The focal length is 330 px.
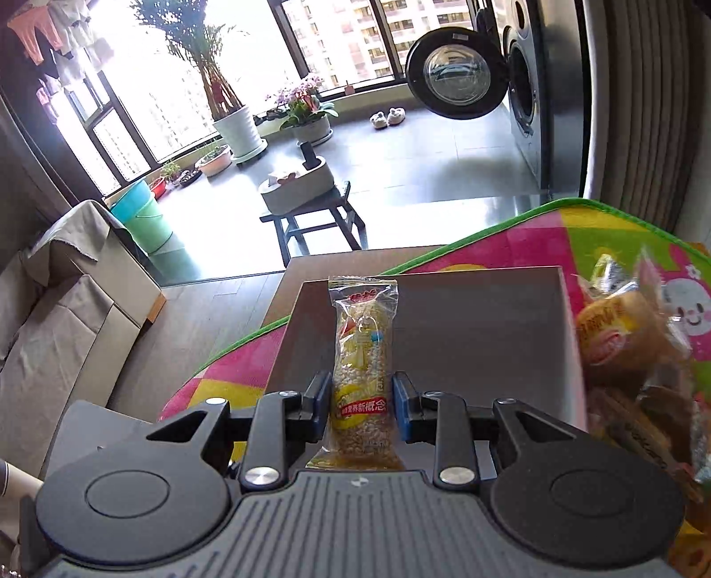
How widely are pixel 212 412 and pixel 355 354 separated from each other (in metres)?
0.066

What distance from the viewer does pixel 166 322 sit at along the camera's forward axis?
1323 mm

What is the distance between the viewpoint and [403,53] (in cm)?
191.1

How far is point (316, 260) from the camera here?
409mm

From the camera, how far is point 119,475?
46mm

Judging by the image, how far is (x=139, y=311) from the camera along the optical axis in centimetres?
125.7

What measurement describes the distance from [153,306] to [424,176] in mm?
1424

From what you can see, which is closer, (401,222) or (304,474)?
(304,474)

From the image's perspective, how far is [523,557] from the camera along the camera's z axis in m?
0.033

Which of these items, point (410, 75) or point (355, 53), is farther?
point (355, 53)

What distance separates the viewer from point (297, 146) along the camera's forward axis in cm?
214.3

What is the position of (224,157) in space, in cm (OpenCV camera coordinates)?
(-109.6, -114.7, 237.8)

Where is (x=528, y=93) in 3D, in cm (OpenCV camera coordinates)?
(68.6, -82.6, 102.1)

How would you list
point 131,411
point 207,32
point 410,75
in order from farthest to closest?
point 207,32
point 410,75
point 131,411

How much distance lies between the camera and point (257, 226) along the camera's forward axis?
5.181 feet

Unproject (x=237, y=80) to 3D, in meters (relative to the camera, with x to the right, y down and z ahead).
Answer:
(-0.973, -1.738, 2.111)

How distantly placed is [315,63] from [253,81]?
0.530 metres

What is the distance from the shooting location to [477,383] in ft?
0.772

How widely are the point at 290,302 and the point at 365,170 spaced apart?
147.6cm

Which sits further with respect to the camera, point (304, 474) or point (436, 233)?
point (436, 233)

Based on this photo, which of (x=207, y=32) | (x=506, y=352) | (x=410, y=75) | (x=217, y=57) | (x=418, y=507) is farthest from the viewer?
(x=217, y=57)

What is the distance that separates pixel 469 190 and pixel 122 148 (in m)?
3.629

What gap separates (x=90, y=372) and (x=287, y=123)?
6.375 feet
